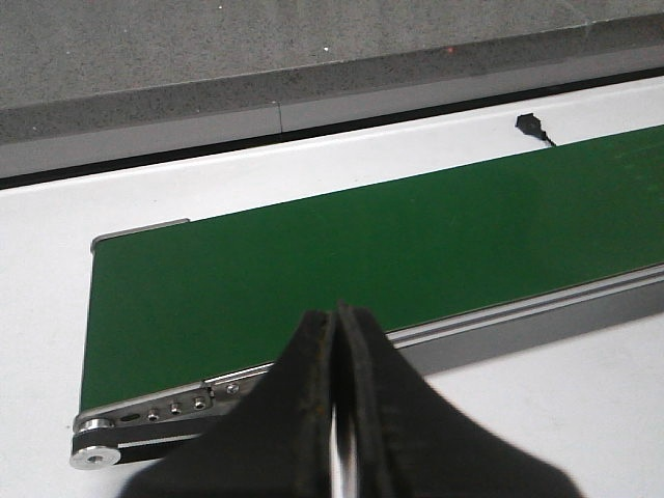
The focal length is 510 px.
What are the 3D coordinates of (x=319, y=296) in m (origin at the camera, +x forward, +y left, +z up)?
(0.368, 0.010, -0.051)

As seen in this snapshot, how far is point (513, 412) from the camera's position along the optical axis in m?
0.370

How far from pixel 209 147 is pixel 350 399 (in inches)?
21.48

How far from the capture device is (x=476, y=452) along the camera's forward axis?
0.064 m

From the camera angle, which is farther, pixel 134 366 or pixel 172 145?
pixel 172 145

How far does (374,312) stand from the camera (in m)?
0.357

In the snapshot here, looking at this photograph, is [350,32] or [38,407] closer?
[38,407]

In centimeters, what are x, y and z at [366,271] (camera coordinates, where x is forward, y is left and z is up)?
(38.2, -2.5, -3.4)

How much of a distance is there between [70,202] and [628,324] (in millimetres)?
551

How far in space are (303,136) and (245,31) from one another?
0.466 ft

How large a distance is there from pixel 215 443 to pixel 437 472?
0.092ft

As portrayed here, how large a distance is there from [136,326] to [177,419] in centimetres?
7.4

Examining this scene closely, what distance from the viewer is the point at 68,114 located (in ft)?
1.747

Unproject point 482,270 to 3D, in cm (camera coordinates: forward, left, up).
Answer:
(37.7, -11.1, -3.3)

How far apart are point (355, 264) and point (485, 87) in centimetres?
37.0

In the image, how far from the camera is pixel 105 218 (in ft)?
1.749

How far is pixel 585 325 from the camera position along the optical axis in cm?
40.9

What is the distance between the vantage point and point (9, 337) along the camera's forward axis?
0.433 metres

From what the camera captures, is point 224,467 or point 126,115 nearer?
point 224,467

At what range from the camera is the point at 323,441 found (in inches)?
2.76

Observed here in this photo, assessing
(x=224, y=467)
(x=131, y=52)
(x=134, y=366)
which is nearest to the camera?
(x=224, y=467)

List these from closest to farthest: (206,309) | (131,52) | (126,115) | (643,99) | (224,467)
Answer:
(224,467) → (206,309) → (126,115) → (131,52) → (643,99)

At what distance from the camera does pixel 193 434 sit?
0.318 meters
